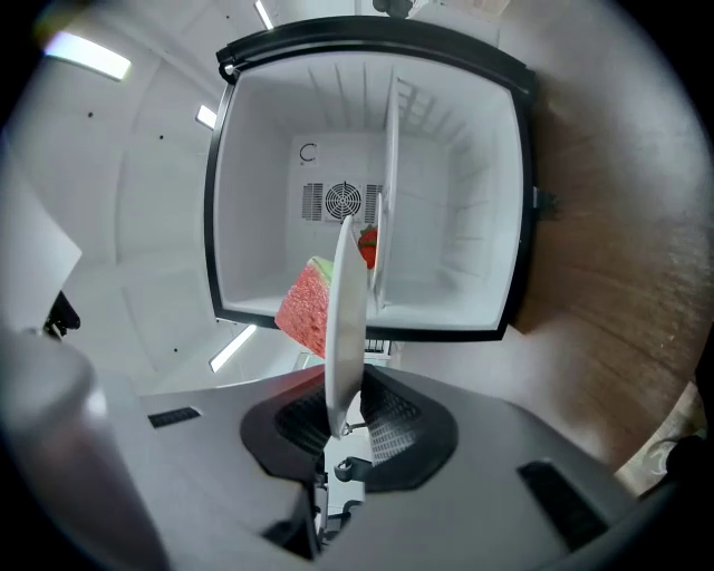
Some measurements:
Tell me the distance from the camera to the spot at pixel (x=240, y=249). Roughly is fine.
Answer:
About 243 millimetres.
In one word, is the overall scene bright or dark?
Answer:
Bright
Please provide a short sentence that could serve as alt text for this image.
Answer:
A wide-angle view shows a gripper with a white plate and a piece of watermelon at an open white compartment.
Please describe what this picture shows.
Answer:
A gripper holds a thin white plate beside a slice of watermelon in front of an open, white-lined compartment with a dark rim.
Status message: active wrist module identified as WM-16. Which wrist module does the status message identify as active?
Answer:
The active wrist module is WM-16.
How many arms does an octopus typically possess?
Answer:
Eight arms
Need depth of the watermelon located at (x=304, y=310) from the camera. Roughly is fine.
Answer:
About 119 millimetres.
